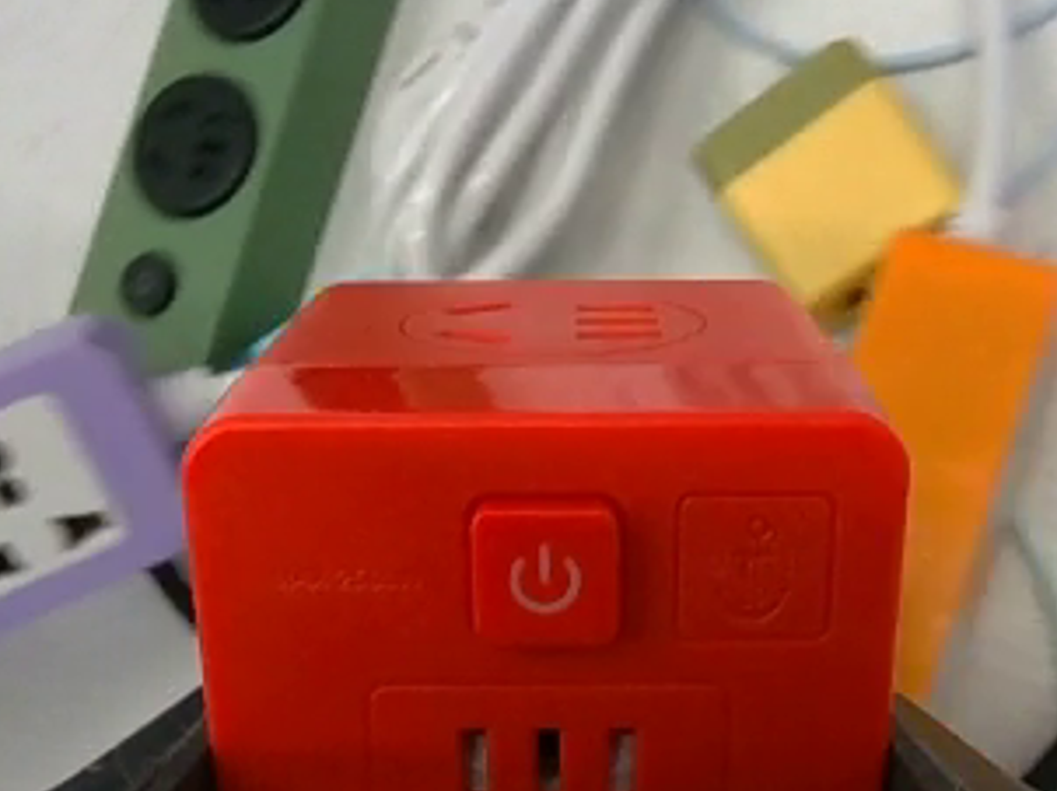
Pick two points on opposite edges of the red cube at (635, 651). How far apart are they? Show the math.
True size: about 5.8 cm
Endpoints: (201, 651), (894, 651)
Apparent size = 894 - 201 = 693 px
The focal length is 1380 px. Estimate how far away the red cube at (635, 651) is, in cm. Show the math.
Distance = focal length * true size / apparent size = 1380 * 5.8 / 693 = 11.5 cm
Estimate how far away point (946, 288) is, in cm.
23.8
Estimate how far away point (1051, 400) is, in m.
0.28
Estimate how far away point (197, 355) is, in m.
0.32
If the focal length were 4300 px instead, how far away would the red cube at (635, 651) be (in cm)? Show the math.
Distance = focal length * true size / apparent size = 4300 * 5.8 / 693 = 36.0 cm
